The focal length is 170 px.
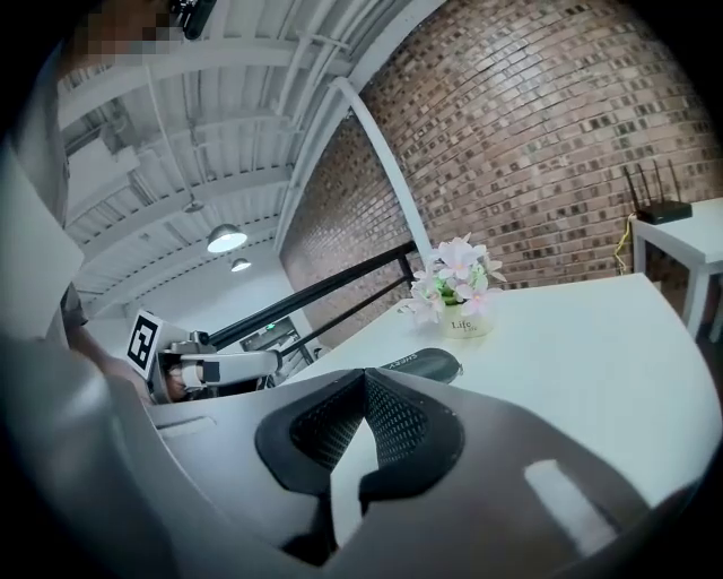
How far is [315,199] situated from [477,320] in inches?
98.97

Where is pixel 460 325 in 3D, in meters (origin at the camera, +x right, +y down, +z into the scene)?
(0.195, 0.081, 0.309)

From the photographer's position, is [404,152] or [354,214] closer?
[404,152]

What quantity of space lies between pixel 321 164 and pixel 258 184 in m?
1.126

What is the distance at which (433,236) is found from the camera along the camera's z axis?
46.63 inches

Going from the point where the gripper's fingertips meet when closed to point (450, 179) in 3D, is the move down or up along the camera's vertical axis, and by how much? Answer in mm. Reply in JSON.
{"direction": "up", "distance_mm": 724}

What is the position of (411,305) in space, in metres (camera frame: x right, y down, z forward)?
(0.102, 0.044, 0.346)

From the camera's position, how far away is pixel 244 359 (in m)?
0.139

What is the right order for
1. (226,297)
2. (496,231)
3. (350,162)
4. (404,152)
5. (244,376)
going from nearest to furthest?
1. (244,376)
2. (496,231)
3. (404,152)
4. (350,162)
5. (226,297)

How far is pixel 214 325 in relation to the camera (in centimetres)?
381.1

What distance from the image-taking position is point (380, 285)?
1867 mm

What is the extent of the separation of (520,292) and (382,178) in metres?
1.346

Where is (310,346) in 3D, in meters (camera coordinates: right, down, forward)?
(-1.694, 1.961, 5.048)

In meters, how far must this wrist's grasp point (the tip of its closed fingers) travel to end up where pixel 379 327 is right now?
0.487

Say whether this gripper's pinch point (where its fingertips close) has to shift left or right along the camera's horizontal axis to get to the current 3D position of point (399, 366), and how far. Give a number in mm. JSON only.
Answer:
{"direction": "right", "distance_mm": 65}

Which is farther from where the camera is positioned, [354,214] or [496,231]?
[354,214]

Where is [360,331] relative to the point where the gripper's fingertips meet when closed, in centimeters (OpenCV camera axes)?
(-0.3, 12.0, 50.2)

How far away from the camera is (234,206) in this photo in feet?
8.612

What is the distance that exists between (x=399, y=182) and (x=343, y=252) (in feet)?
4.298

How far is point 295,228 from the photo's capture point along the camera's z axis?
10.731ft

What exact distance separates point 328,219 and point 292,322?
392.8 cm

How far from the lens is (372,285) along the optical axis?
6.485ft

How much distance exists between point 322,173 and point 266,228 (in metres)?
2.760

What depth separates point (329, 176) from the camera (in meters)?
1.805

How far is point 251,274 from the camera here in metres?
4.612

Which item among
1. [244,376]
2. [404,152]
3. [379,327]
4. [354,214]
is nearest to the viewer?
[244,376]

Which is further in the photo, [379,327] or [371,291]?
[371,291]
